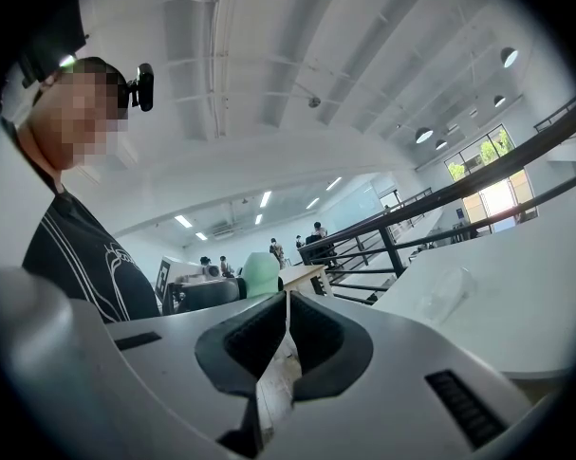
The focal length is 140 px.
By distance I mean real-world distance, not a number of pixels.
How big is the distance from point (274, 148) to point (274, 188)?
869 mm

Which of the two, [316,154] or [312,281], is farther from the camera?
[316,154]

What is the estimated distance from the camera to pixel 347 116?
321.6cm

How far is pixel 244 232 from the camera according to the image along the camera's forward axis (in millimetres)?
6280

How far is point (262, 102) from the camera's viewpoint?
2157 mm

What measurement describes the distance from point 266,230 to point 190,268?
6.368 metres

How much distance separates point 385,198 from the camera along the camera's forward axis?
5315mm

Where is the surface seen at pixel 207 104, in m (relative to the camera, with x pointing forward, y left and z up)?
(1.567, 1.223, 1.882)

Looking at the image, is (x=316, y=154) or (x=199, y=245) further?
(x=199, y=245)

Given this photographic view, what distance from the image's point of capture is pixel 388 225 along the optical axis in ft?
2.922

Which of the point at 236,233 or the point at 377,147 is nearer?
the point at 377,147

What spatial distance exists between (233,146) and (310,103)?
1.569m

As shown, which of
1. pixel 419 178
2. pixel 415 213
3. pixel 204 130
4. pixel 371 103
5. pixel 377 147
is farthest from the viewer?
pixel 419 178

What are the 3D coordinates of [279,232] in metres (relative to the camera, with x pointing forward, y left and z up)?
(6.466, 0.387, -0.130)

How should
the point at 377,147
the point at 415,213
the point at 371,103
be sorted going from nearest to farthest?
the point at 415,213 → the point at 371,103 → the point at 377,147

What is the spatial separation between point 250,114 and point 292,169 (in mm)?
1399

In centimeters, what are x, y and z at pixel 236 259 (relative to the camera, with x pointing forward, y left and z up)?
(608.3, 225.4, -130.4)

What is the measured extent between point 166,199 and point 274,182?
1936 millimetres

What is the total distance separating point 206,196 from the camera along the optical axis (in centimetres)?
217.5

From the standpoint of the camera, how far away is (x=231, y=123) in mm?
2267

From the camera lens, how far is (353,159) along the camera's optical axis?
11.169 feet

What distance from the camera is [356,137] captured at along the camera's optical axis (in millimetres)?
3630

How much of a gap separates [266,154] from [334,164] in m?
1.637
